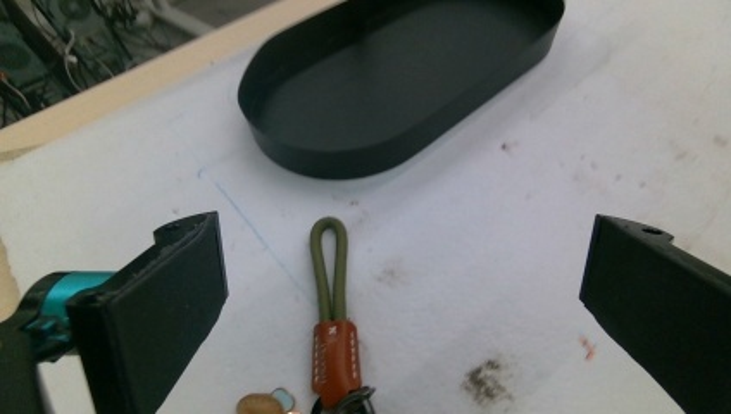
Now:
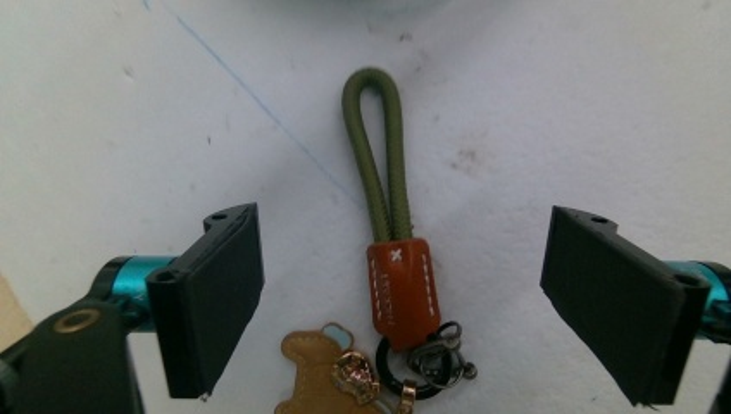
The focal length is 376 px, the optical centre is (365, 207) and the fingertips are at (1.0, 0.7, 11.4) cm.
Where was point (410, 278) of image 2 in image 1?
[340, 347]
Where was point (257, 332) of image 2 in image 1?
[219, 396]
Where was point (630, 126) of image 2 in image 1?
[492, 260]
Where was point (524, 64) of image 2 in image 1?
[426, 222]
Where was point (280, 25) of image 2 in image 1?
[279, 191]
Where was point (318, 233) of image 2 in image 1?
[280, 321]
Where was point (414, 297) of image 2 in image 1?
[342, 361]
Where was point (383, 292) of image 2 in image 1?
[320, 358]
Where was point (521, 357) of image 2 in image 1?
out of view
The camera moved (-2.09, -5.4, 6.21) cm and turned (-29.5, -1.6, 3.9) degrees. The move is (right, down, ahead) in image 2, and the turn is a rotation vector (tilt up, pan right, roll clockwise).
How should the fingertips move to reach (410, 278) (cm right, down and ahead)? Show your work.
In image 1: (340, 347)
Lens distortion: small
Without the rotation = (340, 347) rotated by (29.5, 1.6, -3.9) degrees = (354, 148)
Shift in y = 148 − 278 = -130 px
Pixels from centre = 148 − 207 = -59 px
Depth = (focal length × move down − pixels from centre × move ahead) ÷ shift = (376 × (-5.4) − (-59) × 6.21) ÷ (-130) = (-2030.4 − (-366.39)) ÷ (-130) = -1664.01 ÷ (-130) = 12.8 cm
Right of the camera = (x − centre x) × depth ÷ focal length = (410 − 365) × 12.8 ÷ 376 = 1.5 cm
Down from the camera = (y − centre y) × depth ÷ focal length = (278 − 207) × 12.8 ÷ 376 = 2.4 cm
Offset = (right, down, depth) − fingertips = (1.5, 2.4, 12.8) − (1.0, 0.7, 11.4) = (0.5, 1.7, 1.4) cm
Is that point where the fingertips would close? no
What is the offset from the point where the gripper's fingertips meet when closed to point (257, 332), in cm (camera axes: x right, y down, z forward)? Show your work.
In image 1: (219, 396)
Lens distortion: small
Without the rotation = (219, 396) rotated by (29.5, 1.6, -3.9) degrees = (252, 196)
Shift in y = 196 − 332 = -136 px
Pixels from centre = 196 − 207 = -11 px
Depth = (focal length × move down − pixels from centre × move ahead) ÷ shift = (376 × (-5.4) − (-11) × 6.21) ÷ (-136) = (-2030.4 − (-68.31)) ÷ (-136) = -1962.09 ÷ (-136) = 14.4 cm
Right of the camera = (x − centre x) × depth ÷ focal length = (257 − 365) × 14.4 ÷ 376 = -4.1 cm
Down from the camera = (y − centre y) × depth ÷ focal length = (332 − 207) × 14.4 ÷ 376 = 4.8 cm
Offset = (right, down, depth) − fingertips = (-4.1, 4.8, 14.4) − (1.0, 0.7, 11.4) = (-5.1, 4.1, 3.0) cm
Is that point where the fingertips would close? no
